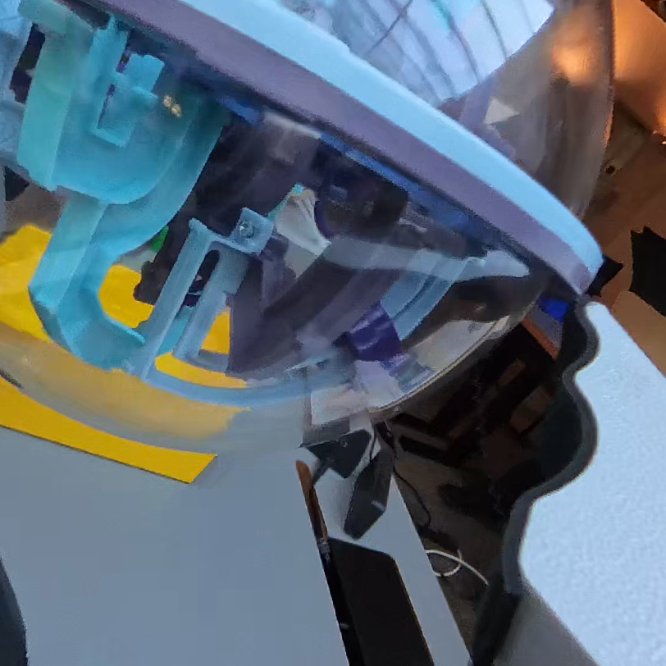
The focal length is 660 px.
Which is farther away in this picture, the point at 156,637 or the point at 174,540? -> the point at 174,540
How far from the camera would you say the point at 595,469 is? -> about 3.5 inches
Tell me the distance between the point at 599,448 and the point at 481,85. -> about 2.2 inches
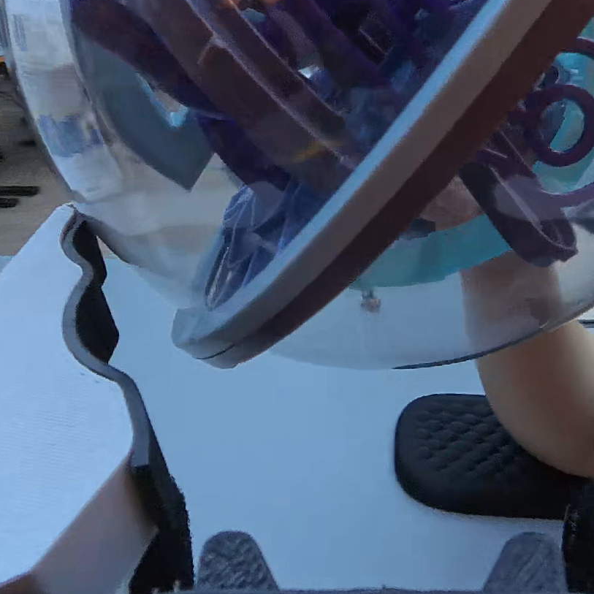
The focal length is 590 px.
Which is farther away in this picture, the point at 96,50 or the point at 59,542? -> the point at 96,50
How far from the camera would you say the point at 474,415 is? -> about 20.8 inches
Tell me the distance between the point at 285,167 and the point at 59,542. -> about 2.0 inches
